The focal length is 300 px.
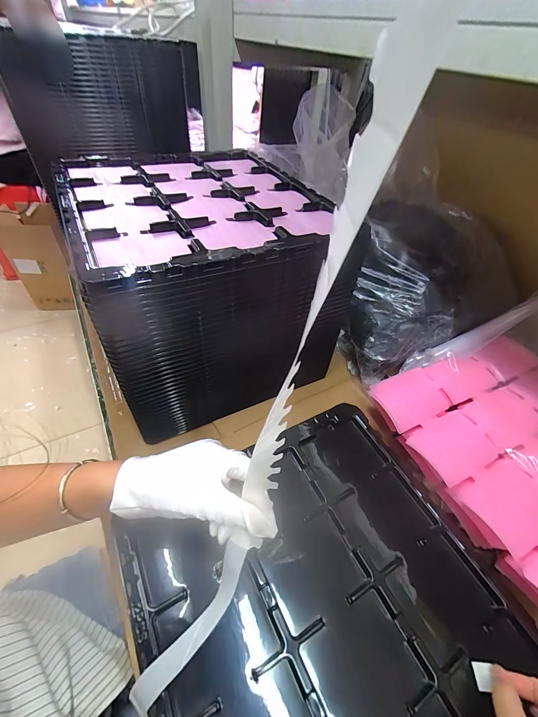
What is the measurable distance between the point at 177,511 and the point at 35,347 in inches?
63.17

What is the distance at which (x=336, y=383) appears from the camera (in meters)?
0.550

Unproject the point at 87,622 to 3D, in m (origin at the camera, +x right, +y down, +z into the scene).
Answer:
(-0.230, 0.336, 0.382)

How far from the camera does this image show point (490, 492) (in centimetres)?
35.4

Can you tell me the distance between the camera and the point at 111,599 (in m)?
0.408

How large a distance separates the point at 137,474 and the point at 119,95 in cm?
97.4

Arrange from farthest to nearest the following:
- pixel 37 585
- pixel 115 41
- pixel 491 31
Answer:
1. pixel 115 41
2. pixel 37 585
3. pixel 491 31

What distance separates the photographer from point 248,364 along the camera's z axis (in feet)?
1.331

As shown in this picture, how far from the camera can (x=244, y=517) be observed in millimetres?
265

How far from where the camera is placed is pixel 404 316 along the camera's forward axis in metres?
0.486

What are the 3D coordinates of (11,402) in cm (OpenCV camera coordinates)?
(-106.0, 18.0, 123.7)

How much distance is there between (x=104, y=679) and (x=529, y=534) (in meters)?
0.501

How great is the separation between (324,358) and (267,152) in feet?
1.813

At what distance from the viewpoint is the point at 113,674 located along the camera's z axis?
1.150 feet

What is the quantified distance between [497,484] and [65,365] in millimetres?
1609

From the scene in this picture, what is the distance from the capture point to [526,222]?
1.884 feet

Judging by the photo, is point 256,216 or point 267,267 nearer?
point 267,267

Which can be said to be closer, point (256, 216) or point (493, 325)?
point (256, 216)

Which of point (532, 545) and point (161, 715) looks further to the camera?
point (532, 545)

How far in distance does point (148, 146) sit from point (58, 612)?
1.178 metres

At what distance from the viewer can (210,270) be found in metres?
0.299

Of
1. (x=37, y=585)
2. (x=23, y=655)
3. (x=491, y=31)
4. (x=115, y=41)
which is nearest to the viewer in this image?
(x=491, y=31)

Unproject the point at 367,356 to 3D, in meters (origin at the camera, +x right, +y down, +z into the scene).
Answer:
(0.168, -0.003, 0.515)
